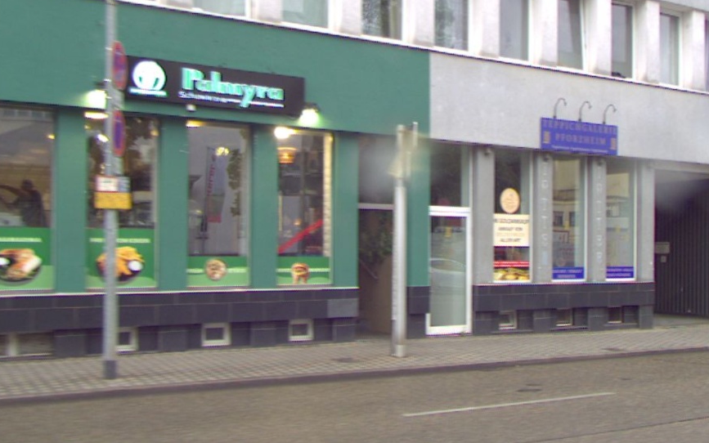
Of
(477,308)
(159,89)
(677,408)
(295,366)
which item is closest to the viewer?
(677,408)

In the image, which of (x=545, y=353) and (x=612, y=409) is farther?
(x=545, y=353)

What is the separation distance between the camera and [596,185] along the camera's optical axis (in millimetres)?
17279

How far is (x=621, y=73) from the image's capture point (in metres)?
18.0

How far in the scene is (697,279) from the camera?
21.0 metres

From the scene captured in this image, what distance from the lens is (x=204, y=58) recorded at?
12.6 meters

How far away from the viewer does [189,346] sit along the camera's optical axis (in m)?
12.4

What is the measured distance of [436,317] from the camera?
16.4m

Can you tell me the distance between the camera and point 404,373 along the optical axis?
11.0m

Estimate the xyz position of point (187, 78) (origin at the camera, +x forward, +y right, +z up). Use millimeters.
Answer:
(12320, -2556, 2098)

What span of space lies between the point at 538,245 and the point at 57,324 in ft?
31.1

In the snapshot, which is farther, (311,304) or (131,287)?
(311,304)

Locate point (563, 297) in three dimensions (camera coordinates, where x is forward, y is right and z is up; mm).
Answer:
(16799, 4348, -1537)

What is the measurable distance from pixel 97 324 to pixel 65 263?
1040mm

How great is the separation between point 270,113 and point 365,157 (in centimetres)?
314

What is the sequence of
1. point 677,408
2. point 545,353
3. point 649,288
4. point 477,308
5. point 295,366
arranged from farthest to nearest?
point 649,288 → point 477,308 → point 545,353 → point 295,366 → point 677,408

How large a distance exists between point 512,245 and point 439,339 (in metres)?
4.68

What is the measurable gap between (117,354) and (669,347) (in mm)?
9469

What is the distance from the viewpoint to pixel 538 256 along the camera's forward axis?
647 inches

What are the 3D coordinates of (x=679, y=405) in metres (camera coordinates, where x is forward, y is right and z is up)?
(8.19, 3.30, -1.81)

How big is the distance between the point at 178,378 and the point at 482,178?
7.82 meters

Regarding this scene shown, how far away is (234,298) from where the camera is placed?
1296 centimetres

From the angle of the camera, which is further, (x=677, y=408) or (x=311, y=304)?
(x=311, y=304)
